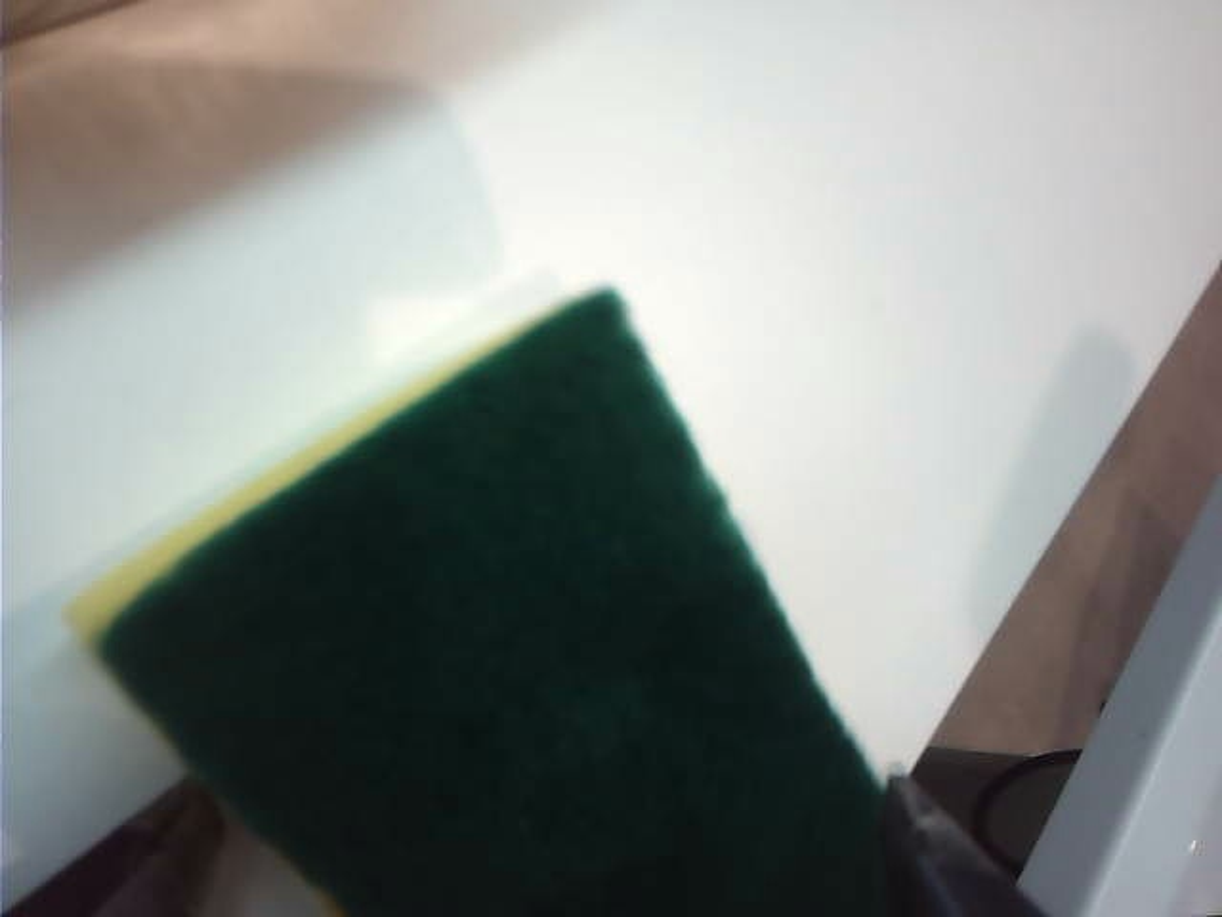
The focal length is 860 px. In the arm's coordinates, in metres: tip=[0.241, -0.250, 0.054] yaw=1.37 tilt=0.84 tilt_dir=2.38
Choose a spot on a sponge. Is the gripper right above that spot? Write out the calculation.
Sponge: pixel (485, 667)
Spot straight below the gripper: (458, 769)
Error right in the picture ~ 0.003 m
Error up in the picture ~ 0.013 m
Picture right, in the arm's axes = (cos(yaw), sin(yaw)) = (cos(1.37), sin(1.37)) = (0.199, 0.980)
Picture up, in the arm's axes = (-sin(yaw), cos(yaw)) = (-0.980, 0.199)
Move = error right * picture right + error up * picture up = 0.003 * (0.199, 0.980) + 0.013 * (-0.980, 0.199) = (-0.012, 0.006) m
Target = tip + move = (0.241, -0.250) + (-0.012, 0.006) = (0.229, -0.244) m
Distance to move = sqrt((-0.012)**2 + 0.006**2) = 0.013 m
Lined up (within 0.02 m)? 0.013 < 0.02, so yes
